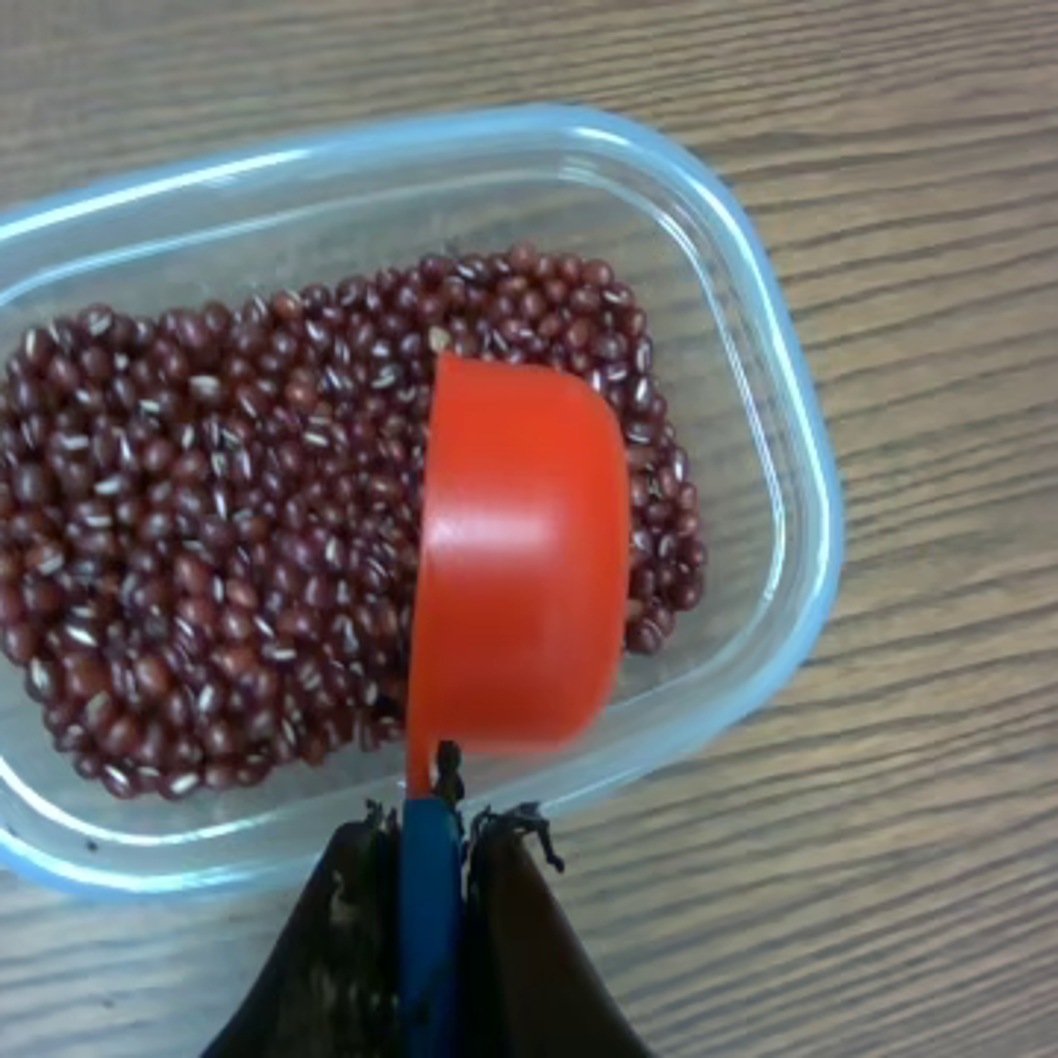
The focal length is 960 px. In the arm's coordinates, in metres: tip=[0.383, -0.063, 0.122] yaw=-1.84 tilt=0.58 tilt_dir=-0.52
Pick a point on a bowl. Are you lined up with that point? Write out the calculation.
Bowl: at (318, 207)
Spot straight below the gripper: (380, 761)
Offset right in the image ≈ -0.015 m
Offset up in the image ≈ 0.100 m
Image right, in the arm's axes = (cos(yaw), sin(yaw)) = (cos(-1.84), sin(-1.84)) = (-0.266, -0.964)
Image up, in the arm's axes = (-sin(yaw), cos(yaw)) = (0.964, -0.266)
Move = offset right × image right + offset up × image up = -0.015 × (-0.266, -0.964) + 0.100 × (0.964, -0.266) = (0.100, -0.012) m
Goal = tip + move = (0.383, -0.063) + (0.100, -0.012) = (0.483, -0.075) m
Distance to move = √(0.100² + (-0.012)²) = 0.101 m
Lined up (within 0.02 m)? 0.101 ≥ 0.02, so no
